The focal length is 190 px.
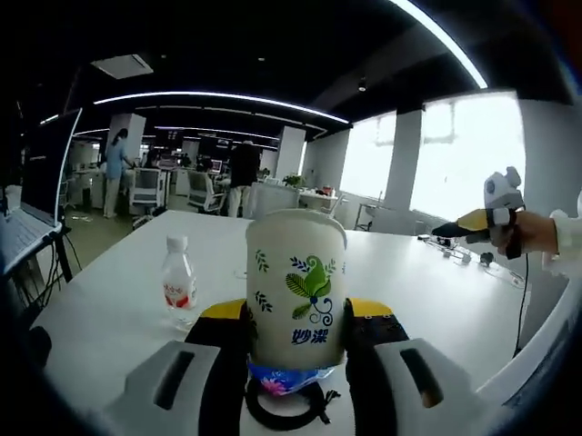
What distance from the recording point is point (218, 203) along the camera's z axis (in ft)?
9.312

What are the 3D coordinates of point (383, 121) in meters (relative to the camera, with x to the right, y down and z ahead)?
(1.761, -1.925, 3.277)

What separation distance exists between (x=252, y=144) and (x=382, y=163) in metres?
2.371

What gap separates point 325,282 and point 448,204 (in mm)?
2675

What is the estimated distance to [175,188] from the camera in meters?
4.484

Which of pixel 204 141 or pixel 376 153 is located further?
pixel 376 153

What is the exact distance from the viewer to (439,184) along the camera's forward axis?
6.755ft

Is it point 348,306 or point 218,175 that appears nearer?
point 348,306

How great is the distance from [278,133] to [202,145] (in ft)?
11.469

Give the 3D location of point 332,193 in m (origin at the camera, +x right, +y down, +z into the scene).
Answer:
(0.733, -0.451, 3.889)

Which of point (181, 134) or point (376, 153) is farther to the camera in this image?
point (376, 153)

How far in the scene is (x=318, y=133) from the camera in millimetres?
5871

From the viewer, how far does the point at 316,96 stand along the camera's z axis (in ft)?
11.222

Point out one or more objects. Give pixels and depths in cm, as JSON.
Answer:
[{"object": "cream canister", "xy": [295, 286], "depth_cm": 8.5}, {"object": "blue packet", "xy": [277, 376], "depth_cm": 19.1}, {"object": "white tabletop", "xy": [428, 282], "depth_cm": 58.7}]

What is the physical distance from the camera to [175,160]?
2932 mm

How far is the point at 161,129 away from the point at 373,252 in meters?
3.775

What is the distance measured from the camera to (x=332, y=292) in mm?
88

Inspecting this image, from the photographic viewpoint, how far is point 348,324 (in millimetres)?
86
